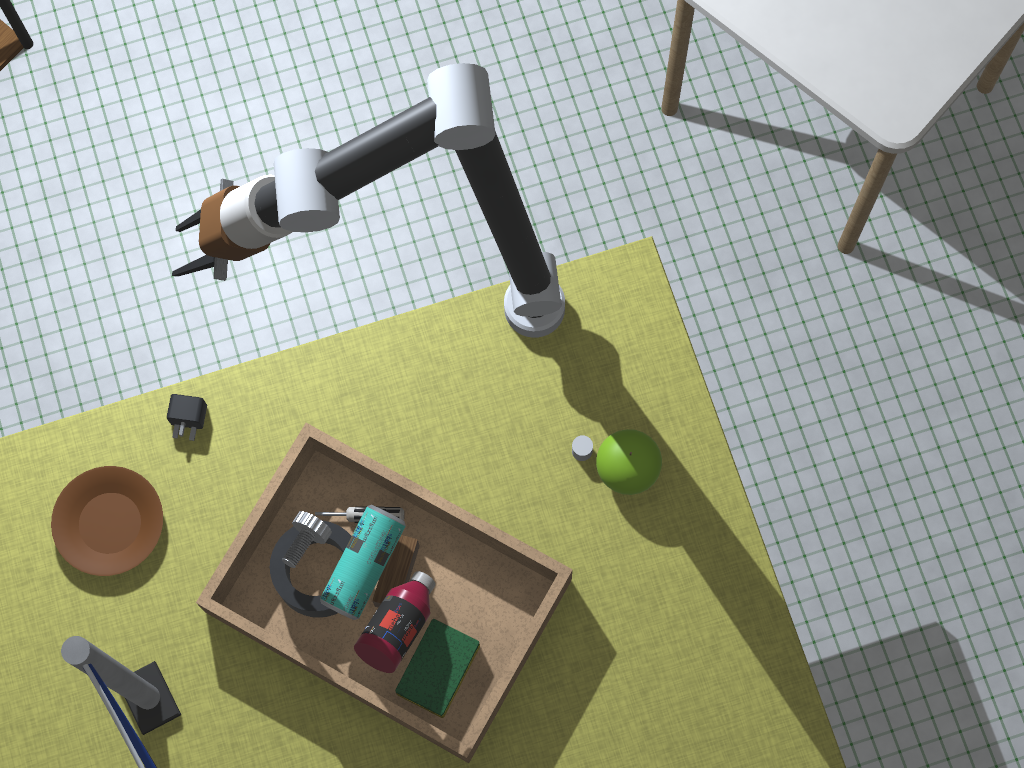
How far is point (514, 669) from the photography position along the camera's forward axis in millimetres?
2366

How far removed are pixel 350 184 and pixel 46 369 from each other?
56.39 inches

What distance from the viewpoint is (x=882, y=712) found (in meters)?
3.053

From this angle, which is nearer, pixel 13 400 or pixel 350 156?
pixel 350 156

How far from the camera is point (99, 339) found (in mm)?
3235

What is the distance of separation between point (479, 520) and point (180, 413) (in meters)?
0.411

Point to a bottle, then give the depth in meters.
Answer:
[396,624], 2.349 meters

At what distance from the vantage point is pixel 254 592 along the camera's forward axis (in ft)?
8.097

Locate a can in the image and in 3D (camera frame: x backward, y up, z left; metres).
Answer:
(362, 562), at (-2.368, -0.215, 0.180)

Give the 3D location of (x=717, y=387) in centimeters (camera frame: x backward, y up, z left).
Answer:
(-320.0, -0.6, -33.4)

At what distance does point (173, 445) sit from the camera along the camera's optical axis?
2525 millimetres

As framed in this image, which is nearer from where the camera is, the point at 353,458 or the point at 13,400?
the point at 353,458

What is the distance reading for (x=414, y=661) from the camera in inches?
94.94

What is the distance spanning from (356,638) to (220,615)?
0.176 meters

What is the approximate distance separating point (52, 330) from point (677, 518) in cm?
125.0

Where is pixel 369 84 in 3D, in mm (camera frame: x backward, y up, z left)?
(-3355, 511, 243)

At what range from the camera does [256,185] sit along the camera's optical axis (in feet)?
6.579

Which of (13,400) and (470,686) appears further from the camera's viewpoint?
(13,400)

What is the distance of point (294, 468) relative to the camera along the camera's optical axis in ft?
8.071
